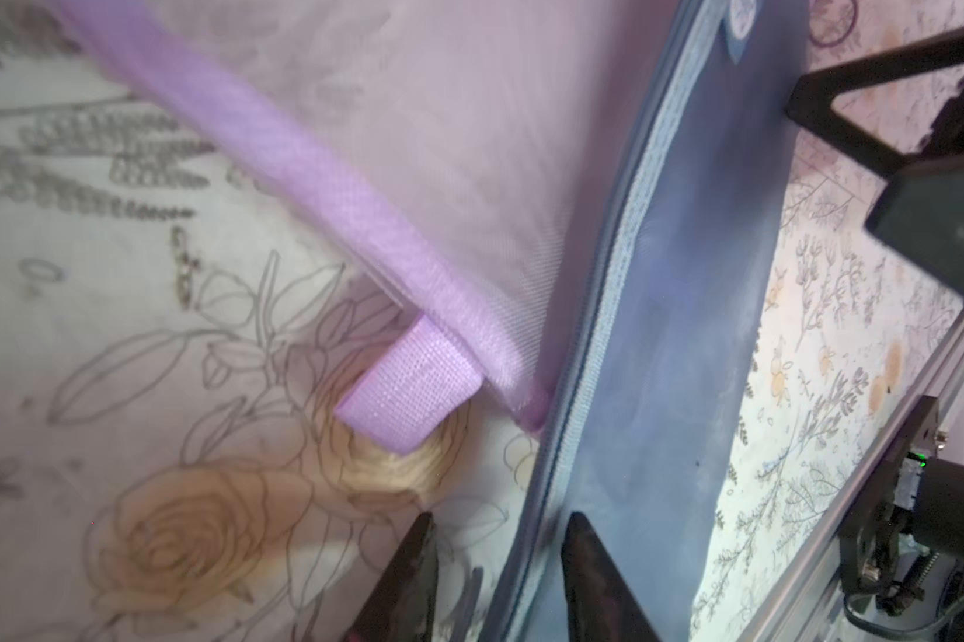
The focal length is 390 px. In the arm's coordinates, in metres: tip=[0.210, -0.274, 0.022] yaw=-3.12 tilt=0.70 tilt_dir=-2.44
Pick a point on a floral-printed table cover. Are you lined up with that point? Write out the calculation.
Floral-printed table cover: pixel (855, 322)
Going straight down, the gripper lands at: (506, 527)
Offset right in the picture ~ 0.271 m
Offset up in the picture ~ 0.031 m
Picture right, in the arm's axes = (cos(yaw), sin(yaw)) = (cos(-3.12), sin(-3.12)) = (-1.000, -0.022)
Picture up, in the arm's axes = (-sin(yaw), cos(yaw)) = (0.022, -1.000)
Move = offset right * picture right + offset up * picture up = 0.271 * (-1.000, -0.022) + 0.031 * (0.022, -1.000) = (-0.270, -0.037) m
Target = tip + move = (0.210, -0.274) + (-0.270, -0.037) = (-0.060, -0.311) m
Length of the move = sqrt((-0.270)**2 + (-0.037)**2) = 0.273 m
Lined up (within 0.02 m)? 0.273 >= 0.02, so no
